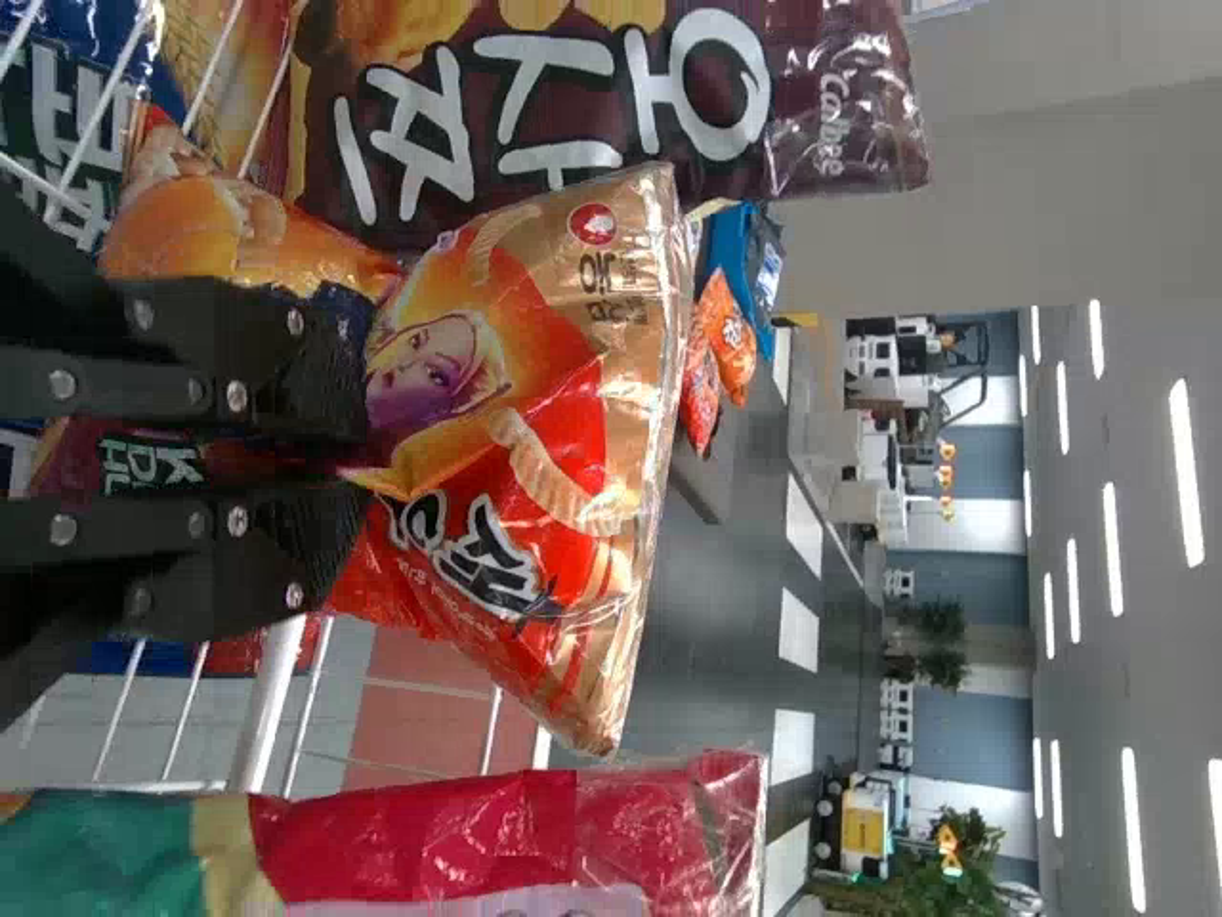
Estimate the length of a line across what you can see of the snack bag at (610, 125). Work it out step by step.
Actual size ≈ 21.7 cm
Endpoints: (293, 125), (921, 125)
Size in pixels = 921 - 293 = 628 px
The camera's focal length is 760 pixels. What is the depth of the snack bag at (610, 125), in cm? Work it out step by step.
Depth = focal length × actual size / size in pixels = 760 × 21.7 / 628 = 26.3 cm
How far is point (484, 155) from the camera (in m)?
0.251
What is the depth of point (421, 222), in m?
0.261
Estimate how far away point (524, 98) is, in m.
0.245
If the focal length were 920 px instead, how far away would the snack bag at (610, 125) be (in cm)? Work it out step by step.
Depth = focal length × actual size / size in pixels = 920 × 21.7 / 628 = 31.8 cm
